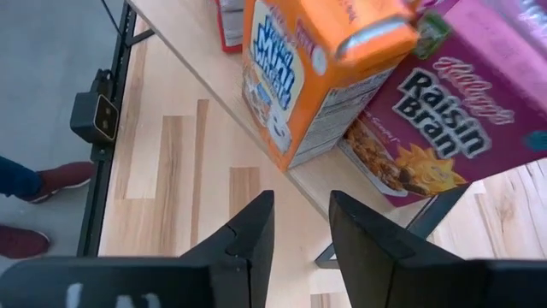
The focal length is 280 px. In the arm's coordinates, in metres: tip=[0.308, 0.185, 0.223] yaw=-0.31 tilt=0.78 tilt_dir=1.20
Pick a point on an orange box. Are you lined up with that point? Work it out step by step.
Orange box: at (326, 46)
Going straight down, the gripper lands at: (274, 253)
Offset right in the picture ≈ 0.004 m
Offset up in the picture ≈ 0.049 m
Picture right, in the arm's axes = (cos(yaw), sin(yaw)) = (cos(-0.31), sin(-0.31)) = (0.952, -0.305)
Picture up, in the arm's axes = (-sin(yaw), cos(yaw)) = (0.305, 0.952)
Move = offset right × picture right + offset up × picture up = 0.004 × (0.952, -0.305) + 0.049 × (0.305, 0.952) = (0.019, 0.045) m
Goal = tip + move = (0.308, 0.185) + (0.019, 0.045) = (0.327, 0.230) m
Distance to move = √(0.019² + 0.045²) = 0.049 m
Lined up (within 0.02 m)? 0.049 ≥ 0.02, so no
